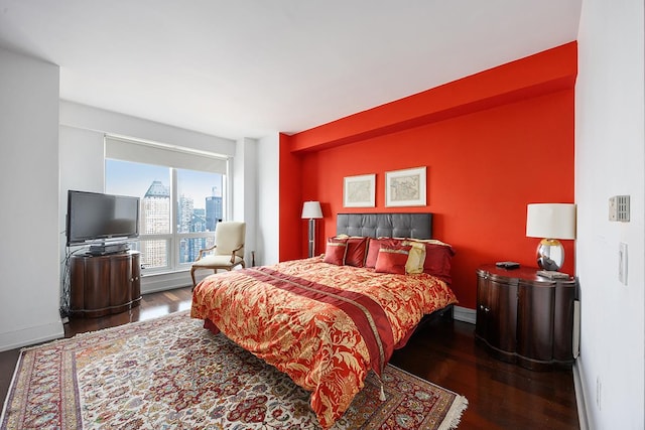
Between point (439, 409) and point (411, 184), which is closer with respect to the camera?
point (439, 409)

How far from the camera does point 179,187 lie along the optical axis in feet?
16.2

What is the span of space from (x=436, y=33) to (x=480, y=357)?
109 inches

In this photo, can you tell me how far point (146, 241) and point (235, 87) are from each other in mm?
3056

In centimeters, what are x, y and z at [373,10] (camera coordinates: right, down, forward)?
(37, -148, 199)

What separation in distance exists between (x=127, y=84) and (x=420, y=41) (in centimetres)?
317

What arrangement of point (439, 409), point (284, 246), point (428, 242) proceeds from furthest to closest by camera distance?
point (284, 246), point (428, 242), point (439, 409)

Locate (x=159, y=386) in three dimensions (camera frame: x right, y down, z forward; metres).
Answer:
(-1.19, 1.25, 2.00)

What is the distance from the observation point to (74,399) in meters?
1.87

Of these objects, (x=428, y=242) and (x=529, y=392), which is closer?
(x=529, y=392)

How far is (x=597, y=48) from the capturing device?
148 centimetres

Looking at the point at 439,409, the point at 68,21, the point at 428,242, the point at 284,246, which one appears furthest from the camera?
the point at 284,246

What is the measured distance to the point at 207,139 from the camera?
5.11 meters

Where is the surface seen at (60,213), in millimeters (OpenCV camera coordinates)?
(-3418, -13, 3594)

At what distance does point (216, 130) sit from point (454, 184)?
3.96 meters

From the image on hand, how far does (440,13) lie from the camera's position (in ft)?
6.61

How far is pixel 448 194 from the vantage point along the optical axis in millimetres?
3406

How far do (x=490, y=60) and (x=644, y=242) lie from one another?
253 cm

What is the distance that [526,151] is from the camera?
285 centimetres

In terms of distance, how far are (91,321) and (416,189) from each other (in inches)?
171

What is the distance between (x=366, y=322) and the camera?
187cm

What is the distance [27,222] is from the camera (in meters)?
2.68
